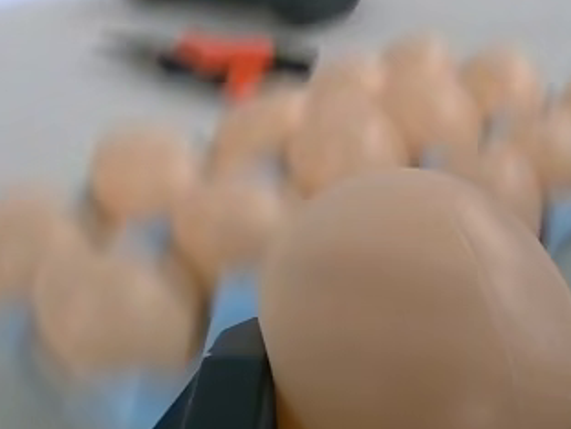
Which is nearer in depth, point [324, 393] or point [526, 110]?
point [324, 393]
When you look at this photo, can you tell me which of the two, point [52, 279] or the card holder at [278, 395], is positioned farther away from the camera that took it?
card holder not found
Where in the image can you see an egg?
[425, 400]
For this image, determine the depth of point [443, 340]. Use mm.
69mm
